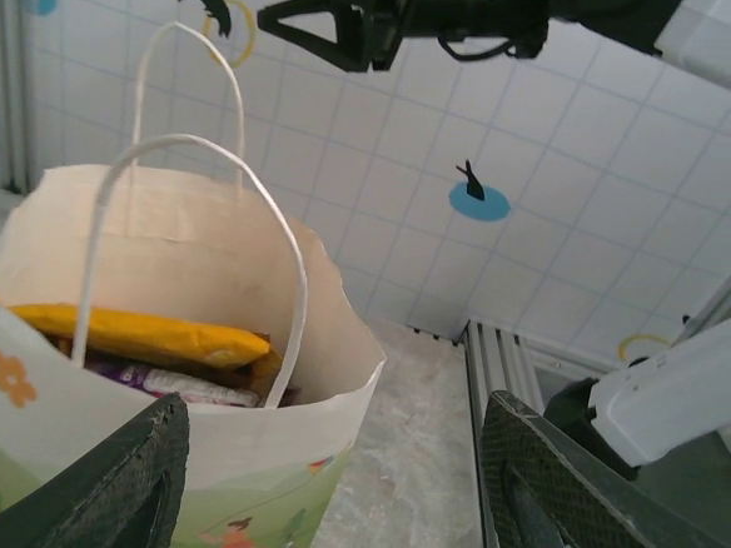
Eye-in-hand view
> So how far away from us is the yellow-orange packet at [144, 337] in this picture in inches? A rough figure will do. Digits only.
9
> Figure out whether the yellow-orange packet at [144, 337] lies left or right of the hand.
left
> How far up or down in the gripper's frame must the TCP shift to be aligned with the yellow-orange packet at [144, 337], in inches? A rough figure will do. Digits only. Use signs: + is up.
-3
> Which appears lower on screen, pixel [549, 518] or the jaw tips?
pixel [549, 518]
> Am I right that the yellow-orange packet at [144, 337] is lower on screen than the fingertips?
no
